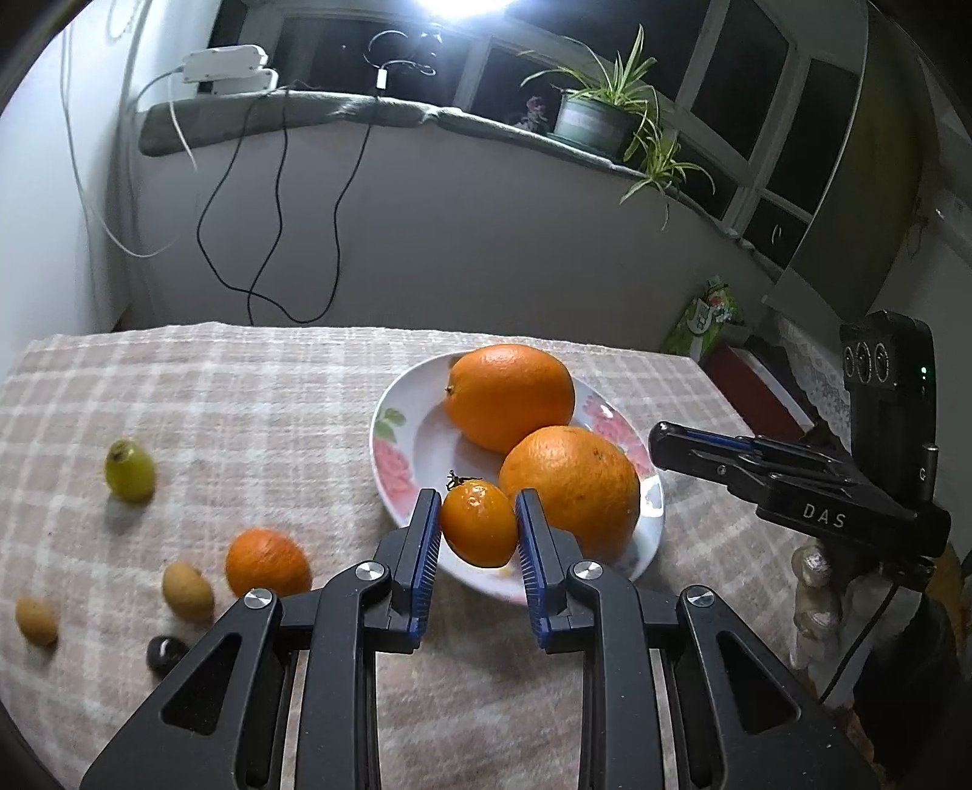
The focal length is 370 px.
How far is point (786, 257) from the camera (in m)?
1.609
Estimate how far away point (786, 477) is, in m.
0.111
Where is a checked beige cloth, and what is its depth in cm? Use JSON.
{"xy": [243, 395], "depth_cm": 21.3}
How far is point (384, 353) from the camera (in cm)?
28.5
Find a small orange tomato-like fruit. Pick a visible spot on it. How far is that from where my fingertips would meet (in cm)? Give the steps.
Where the fingertips would meet: at (478, 501), depth ≈ 13.1 cm
Small orange tomato-like fruit: at (479, 523), depth ≈ 10.8 cm
Ahead = object depth − fingertip depth = 10.8 − 13.1 = -2.3 cm
Right of the fingertips ≈ 0.0 cm
Down from the fingertips ≈ 0.1 cm
Total distance = √(ahead² + right² + down²) = √((-2.3)² + 0.0² + 0.1²) = 2.3 cm
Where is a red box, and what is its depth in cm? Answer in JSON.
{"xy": [760, 389], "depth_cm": 70.1}
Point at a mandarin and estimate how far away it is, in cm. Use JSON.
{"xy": [268, 563], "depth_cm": 11.8}
